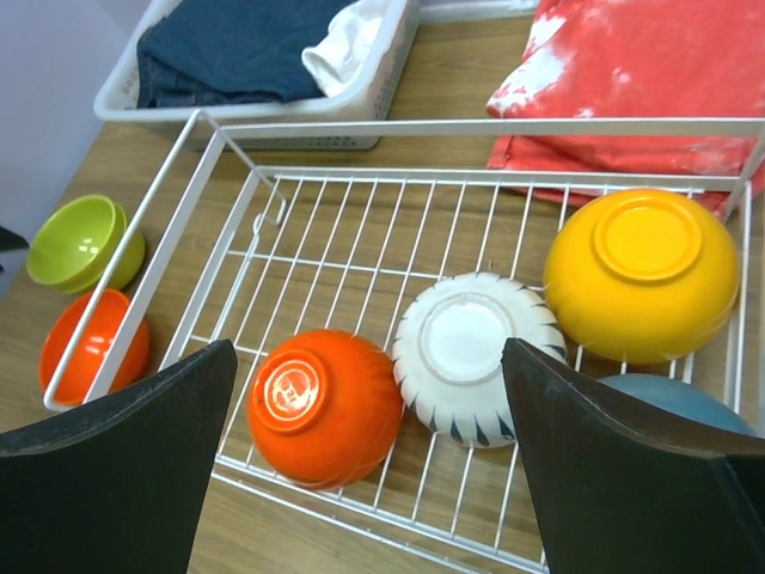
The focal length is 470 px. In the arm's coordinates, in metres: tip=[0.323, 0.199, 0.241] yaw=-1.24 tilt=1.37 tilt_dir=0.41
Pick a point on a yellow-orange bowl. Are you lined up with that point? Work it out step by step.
Yellow-orange bowl: pixel (641, 268)
Where the gripper would land, going straight down: (461, 433)
Error right in the picture ≈ 0.109 m
Error up in the picture ≈ 0.072 m
Picture right, in the arm's axes = (cos(yaw), sin(yaw)) = (cos(-1.24), sin(-1.24)) = (0.325, -0.946)
Picture up, in the arm's axes = (-sin(yaw), cos(yaw)) = (0.946, 0.325)
Move = error right × picture right + error up × picture up = 0.109 × (0.325, -0.946) + 0.072 × (0.946, 0.325) = (0.104, -0.080) m
Goal = tip + move = (0.323, 0.199) + (0.104, -0.080) = (0.427, 0.119) m
Length of the move = √(0.104² + (-0.080)²) = 0.131 m
Lined up (within 0.02 m)? 0.131 ≥ 0.02, so no
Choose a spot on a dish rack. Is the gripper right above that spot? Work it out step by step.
Dish rack: pixel (319, 245)
Where the gripper would land, going straight down: (461, 433)
Error right in the picture ≈ -0.138 m
Error up in the picture ≈ 0.202 m
Picture right, in the arm's axes = (cos(yaw), sin(yaw)) = (cos(-1.24), sin(-1.24)) = (0.325, -0.946)
Picture up, in the arm's axes = (-sin(yaw), cos(yaw)) = (0.946, 0.325)
Move = error right × picture right + error up × picture up = -0.138 × (0.325, -0.946) + 0.202 × (0.946, 0.325) = (0.146, 0.196) m
Goal = tip + move = (0.323, 0.199) + (0.146, 0.196) = (0.469, 0.395) m
Length of the move = √(0.146² + 0.196²) = 0.244 m
Lined up (within 0.02 m)? 0.244 ≥ 0.02, so no
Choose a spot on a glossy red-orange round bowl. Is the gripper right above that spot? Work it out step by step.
Glossy red-orange round bowl: pixel (325, 405)
Where the gripper would land, going straight down: (461, 433)
Error right in the picture ≈ -0.075 m
Error up in the picture ≈ 0.017 m
Picture right, in the arm's axes = (cos(yaw), sin(yaw)) = (cos(-1.24), sin(-1.24)) = (0.325, -0.946)
Picture up, in the arm's axes = (-sin(yaw), cos(yaw)) = (0.946, 0.325)
Move = error right × picture right + error up × picture up = -0.075 × (0.325, -0.946) + 0.017 × (0.946, 0.325) = (-0.008, 0.076) m
Goal = tip + move = (0.323, 0.199) + (-0.008, 0.076) = (0.315, 0.275) m
Length of the move = √((-0.008)² + 0.076²) = 0.076 m
Lined up (within 0.02 m)? 0.076 ≥ 0.02, so no
